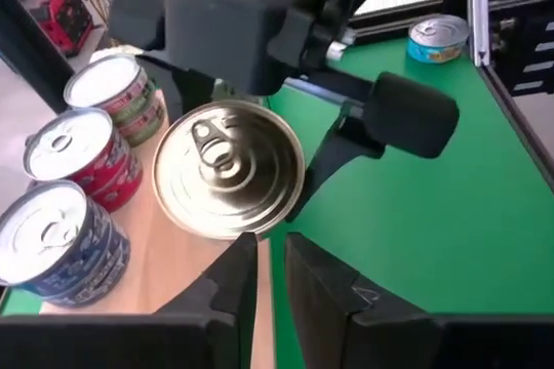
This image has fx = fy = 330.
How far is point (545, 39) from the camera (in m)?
0.566
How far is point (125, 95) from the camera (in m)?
0.326
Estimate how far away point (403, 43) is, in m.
0.572
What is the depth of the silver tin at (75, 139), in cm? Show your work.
Real span: about 8.4 cm
Opposite edges: (23, 165), (111, 122)
Apparent span = sqrt((111 - 23)^2 + (165 - 122)^2) = 98 px
Depth = focal length * real span / apparent span = 330 * 8.4 / 98 = 28.3 cm
